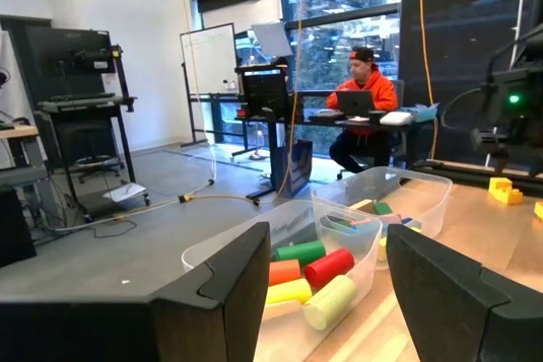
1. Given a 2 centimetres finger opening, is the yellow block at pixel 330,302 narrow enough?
No
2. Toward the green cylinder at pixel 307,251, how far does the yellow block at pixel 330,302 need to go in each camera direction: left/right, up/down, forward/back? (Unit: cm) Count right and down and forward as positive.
(-1.9, -3.3, 8.4)
